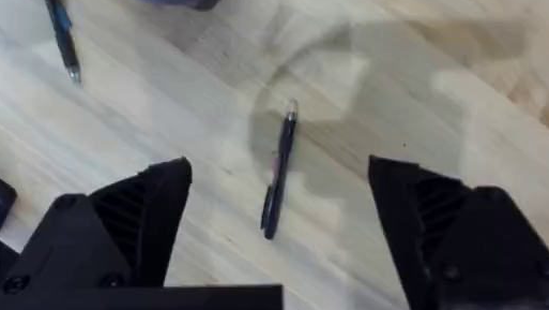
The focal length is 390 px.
**Question:** From the camera, how far is the spot at pixel 47,157? Use a full sentence.
**Answer:** The distance from the camera to the spot at pixel 47,157 is 16.8 in.

**Question:** Please determine how far apart the spot at pixel 488,3 and the spot at pixel 225,257 are. Use a full sentence.
**Answer:** Taking depth into account, the spot at pixel 488,3 and the spot at pixel 225,257 are 13.7 in apart.

**Question:** Which is nearer to the camera, would you say: the spot at pixel 501,19 or the spot at pixel 237,168? Use a full sentence.
**Answer:** Of the two, the spot at pixel 501,19 and the spot at pixel 237,168, the one nearest the camera is the spot at pixel 501,19.

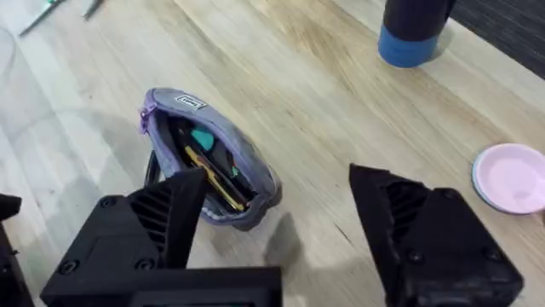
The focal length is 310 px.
**Question:** From the camera, how far is the spot at pixel 175,105? Use a full sentence.
**Answer:** The distance from the camera to the spot at pixel 175,105 is 15.0 in.

**Question:** Please determine how far apart the spot at pixel 175,105 and the spot at pixel 90,93 are. Use a full sentence.
**Answer:** Taking depth into account, the spot at pixel 175,105 and the spot at pixel 90,93 are 9.4 in apart.

**Question:** Which is nearer to the camera, would you say: the spot at pixel 155,167 or the spot at pixel 90,93? Use a full sentence.
**Answer:** Of the two, the spot at pixel 155,167 and the spot at pixel 90,93, the one nearest the camera is the spot at pixel 155,167.

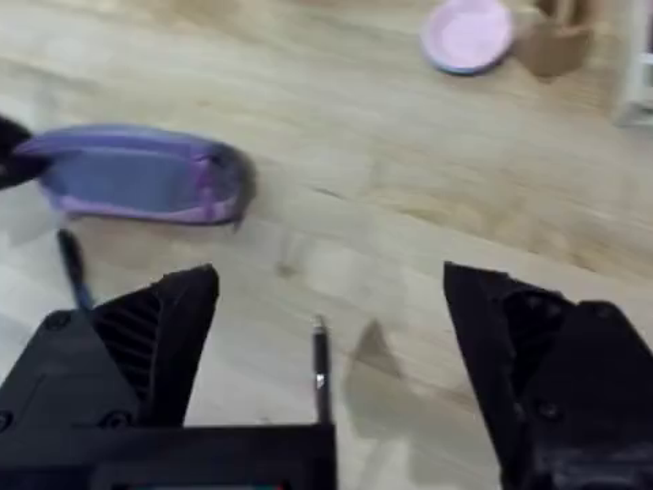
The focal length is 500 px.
**Question:** From the camera, how far is the spot at pixel 381,354? Use a full sentence.
**Answer:** The distance from the camera to the spot at pixel 381,354 is 16.6 in.

**Question:** Please determine how far apart the spot at pixel 208,406 and the spot at pixel 119,178 are. Use a full sentence.
**Answer:** Taking depth into account, the spot at pixel 208,406 and the spot at pixel 119,178 are 8.6 in apart.

